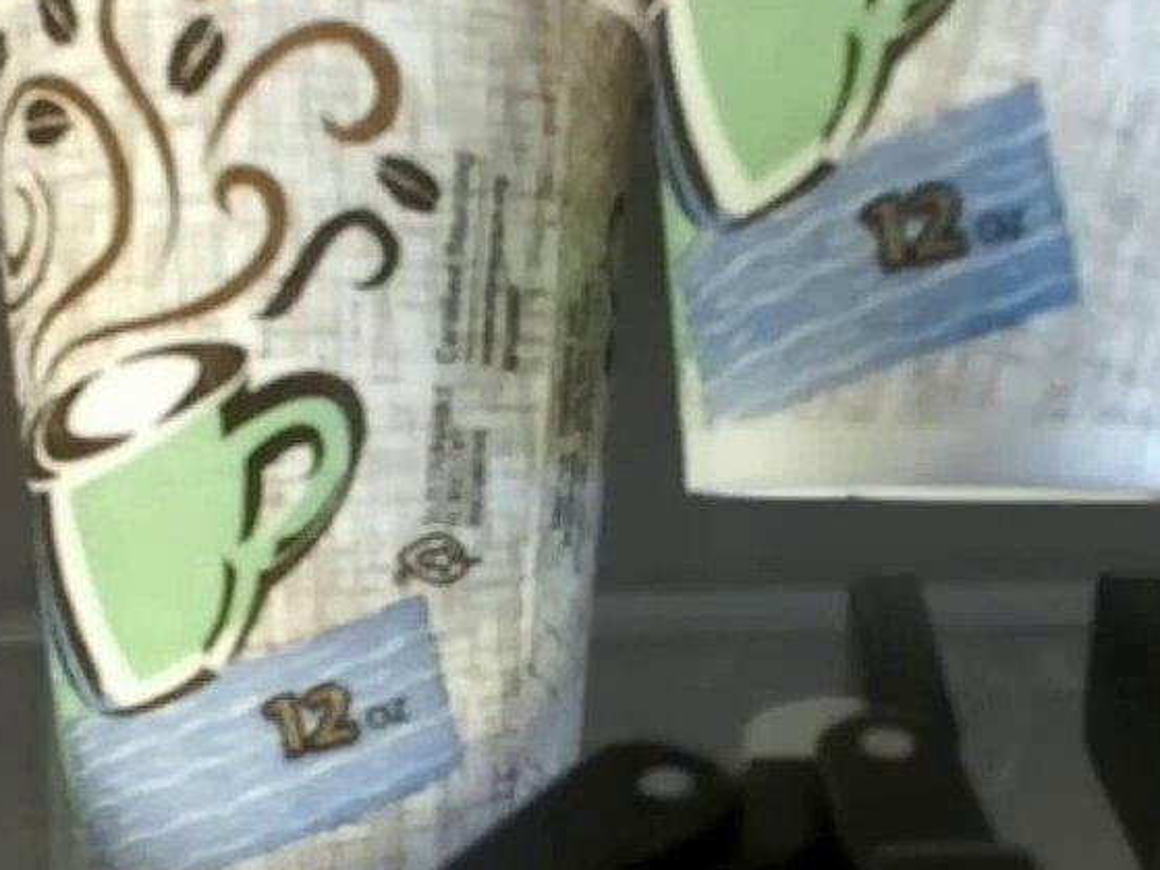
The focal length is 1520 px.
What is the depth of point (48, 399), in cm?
16.5
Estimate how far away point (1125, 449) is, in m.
0.137
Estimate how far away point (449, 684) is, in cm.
16.4
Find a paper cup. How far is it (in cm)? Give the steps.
Location: (306, 82)
Opposite edges: (30, 457), (600, 370)
Apparent size = sqrt((600 - 30)^2 + (457 - 370)^2) = 577 px
True size: about 6.3 cm
Distance = focal length * true size / apparent size = 1520 * 6.3 / 577 = 16.6 cm
